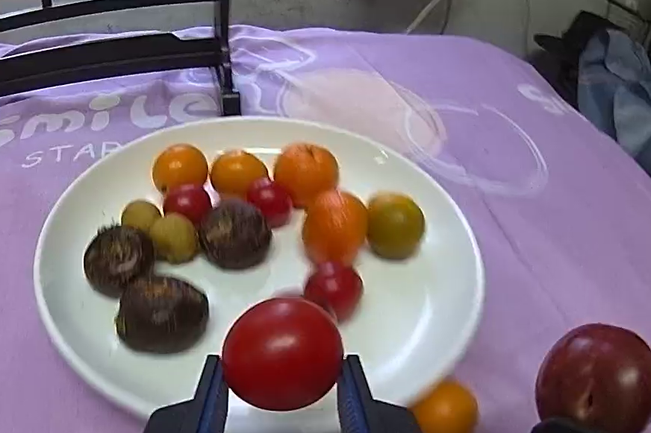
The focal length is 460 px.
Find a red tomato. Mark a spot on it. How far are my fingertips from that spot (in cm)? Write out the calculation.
Where the fingertips would meet: pixel (279, 377), depth ≈ 13.1 cm
Red tomato: pixel (281, 353), depth ≈ 10.6 cm
Forward = object depth - fingertip depth = 10.6 - 13.1 = -2.5 cm
Right of the fingertips ≈ 0.0 cm
Down from the fingertips ≈ -1.2 cm
Distance = √(forward² + right² + down²) = √((-2.5)² + 0.0² + (-1.2)²) = 2.8 cm
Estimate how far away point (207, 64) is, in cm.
42.6
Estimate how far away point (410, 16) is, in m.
1.046
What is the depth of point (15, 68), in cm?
38.1
